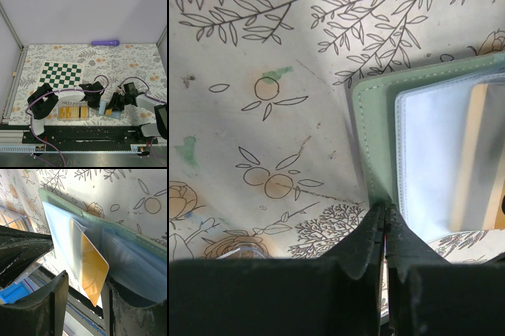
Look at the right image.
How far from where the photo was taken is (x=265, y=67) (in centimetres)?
10.5

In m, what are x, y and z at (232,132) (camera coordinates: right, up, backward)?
(-0.036, 0.013, -0.115)

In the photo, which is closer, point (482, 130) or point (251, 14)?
point (251, 14)

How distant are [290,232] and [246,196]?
0.095 feet

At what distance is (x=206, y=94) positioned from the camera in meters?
0.107

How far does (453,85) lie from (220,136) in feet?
0.294

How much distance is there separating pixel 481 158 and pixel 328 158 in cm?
7.1

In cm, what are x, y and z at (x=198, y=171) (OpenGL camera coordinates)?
(-5.0, -0.1, -12.1)

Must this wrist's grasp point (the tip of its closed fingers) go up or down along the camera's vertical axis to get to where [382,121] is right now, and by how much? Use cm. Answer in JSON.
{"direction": "up", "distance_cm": 3.9}

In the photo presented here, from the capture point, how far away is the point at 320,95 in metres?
0.114

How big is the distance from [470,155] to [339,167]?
61 mm

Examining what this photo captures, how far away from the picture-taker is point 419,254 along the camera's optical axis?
0.080m

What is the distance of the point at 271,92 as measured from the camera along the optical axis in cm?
11.0

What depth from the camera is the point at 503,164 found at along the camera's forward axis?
13.2 cm

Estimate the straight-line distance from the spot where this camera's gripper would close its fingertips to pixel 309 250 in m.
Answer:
0.044

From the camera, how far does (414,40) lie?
4.28 inches

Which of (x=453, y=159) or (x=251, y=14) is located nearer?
(x=251, y=14)

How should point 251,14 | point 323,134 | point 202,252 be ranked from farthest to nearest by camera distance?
1. point 202,252
2. point 323,134
3. point 251,14

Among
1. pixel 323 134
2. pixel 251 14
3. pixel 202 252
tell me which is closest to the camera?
pixel 251 14

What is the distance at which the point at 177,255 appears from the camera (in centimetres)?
14.1

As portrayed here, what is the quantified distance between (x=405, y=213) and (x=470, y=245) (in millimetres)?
75

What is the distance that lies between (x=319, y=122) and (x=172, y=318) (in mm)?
93

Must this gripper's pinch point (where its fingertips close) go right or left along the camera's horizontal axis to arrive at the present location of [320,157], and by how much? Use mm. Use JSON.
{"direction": "left", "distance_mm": 30}

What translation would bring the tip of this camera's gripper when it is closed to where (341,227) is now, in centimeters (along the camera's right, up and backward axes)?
(-2.1, -1.0, -0.6)

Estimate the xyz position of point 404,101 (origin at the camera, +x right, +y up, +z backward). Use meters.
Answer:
(0.026, 0.026, -0.115)

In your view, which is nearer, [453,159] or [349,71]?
[349,71]

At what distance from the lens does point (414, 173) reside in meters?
0.135
